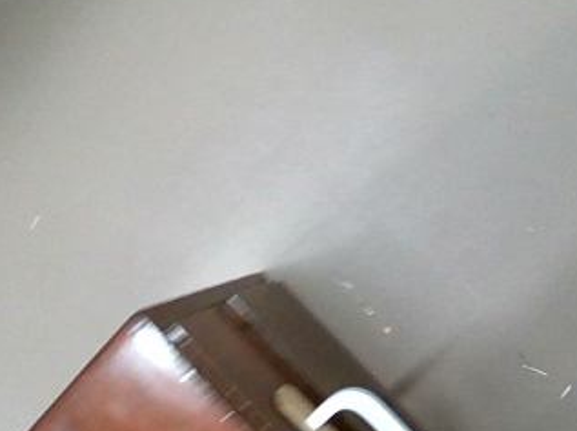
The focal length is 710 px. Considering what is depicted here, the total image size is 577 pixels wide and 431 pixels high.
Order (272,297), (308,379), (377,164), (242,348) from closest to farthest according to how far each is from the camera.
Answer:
(242,348) → (308,379) → (272,297) → (377,164)

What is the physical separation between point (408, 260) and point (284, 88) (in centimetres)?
14.9

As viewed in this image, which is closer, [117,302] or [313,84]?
[313,84]

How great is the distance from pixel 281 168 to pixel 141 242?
4.81 inches

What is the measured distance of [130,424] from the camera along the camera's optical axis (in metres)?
0.311

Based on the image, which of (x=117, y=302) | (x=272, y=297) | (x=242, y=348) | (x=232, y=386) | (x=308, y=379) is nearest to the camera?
(x=232, y=386)

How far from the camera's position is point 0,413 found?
1.855 ft

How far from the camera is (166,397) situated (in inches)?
12.07

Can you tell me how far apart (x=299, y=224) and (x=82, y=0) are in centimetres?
23.7

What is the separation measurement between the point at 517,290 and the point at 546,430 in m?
0.097

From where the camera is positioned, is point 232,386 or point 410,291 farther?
point 410,291

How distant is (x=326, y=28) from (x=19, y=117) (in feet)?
0.818

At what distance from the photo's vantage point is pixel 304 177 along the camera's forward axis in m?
0.508

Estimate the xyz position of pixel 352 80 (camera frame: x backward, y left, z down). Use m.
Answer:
(-0.501, -0.043, -0.091)

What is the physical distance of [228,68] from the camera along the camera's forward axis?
521mm

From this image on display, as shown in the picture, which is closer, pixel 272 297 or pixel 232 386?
pixel 232 386

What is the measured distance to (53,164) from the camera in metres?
0.552

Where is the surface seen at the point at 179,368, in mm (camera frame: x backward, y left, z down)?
(-306, 48, 68)

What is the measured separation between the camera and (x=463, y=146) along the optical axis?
484mm

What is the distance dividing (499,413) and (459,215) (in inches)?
5.45

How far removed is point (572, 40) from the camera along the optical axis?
46.9 cm

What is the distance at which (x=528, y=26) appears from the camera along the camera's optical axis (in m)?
0.475

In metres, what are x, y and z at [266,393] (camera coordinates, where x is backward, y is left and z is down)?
(-0.340, 0.011, 0.088)
